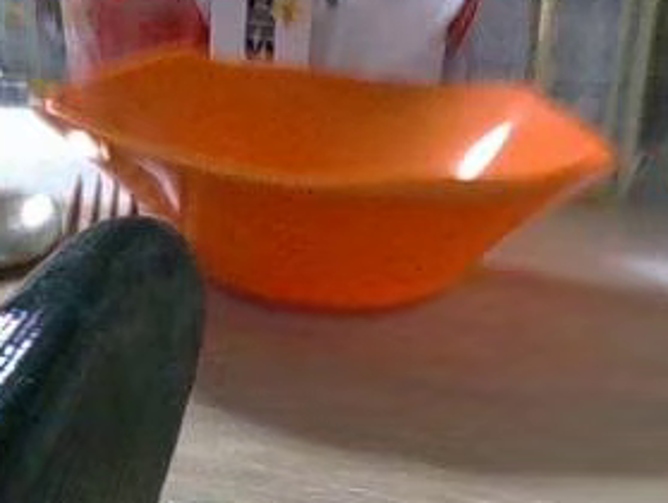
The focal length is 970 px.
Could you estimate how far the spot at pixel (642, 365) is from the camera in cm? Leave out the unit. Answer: 28.0
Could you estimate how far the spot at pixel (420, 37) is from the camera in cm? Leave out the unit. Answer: 42.8
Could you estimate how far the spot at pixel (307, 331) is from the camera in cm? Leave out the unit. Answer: 28.8
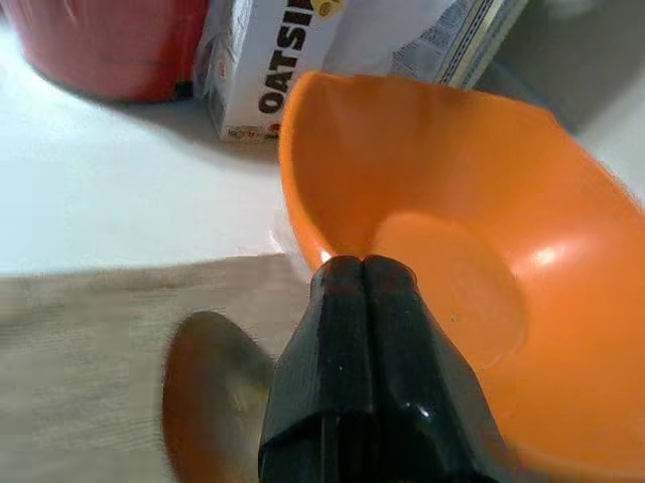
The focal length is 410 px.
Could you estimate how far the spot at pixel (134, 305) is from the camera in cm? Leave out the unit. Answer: 14.5
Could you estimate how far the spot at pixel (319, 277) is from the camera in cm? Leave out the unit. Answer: 9.3
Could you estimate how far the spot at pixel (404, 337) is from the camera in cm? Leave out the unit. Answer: 6.4
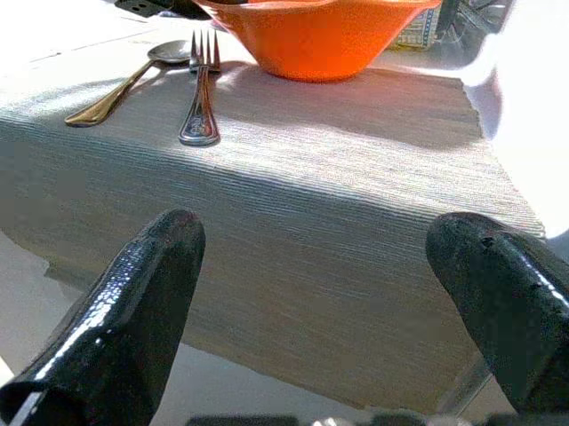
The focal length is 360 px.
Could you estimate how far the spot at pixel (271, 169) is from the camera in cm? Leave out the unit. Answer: 16.2
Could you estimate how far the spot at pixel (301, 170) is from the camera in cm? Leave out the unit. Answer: 16.3
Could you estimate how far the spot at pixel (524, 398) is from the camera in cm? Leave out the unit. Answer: 6.9
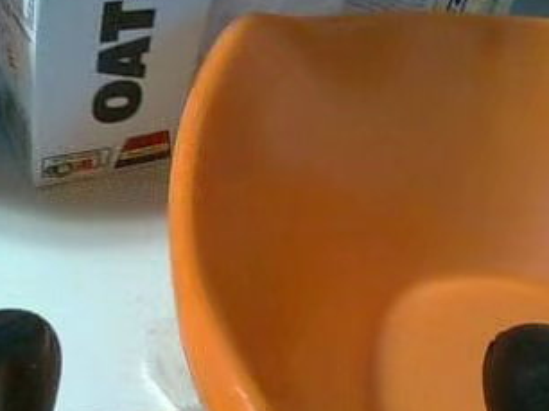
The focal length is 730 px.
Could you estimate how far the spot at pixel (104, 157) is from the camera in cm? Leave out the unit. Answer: 20.3
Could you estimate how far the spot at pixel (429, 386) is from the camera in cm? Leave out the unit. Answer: 17.5
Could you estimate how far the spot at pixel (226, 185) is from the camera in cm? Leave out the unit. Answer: 14.7
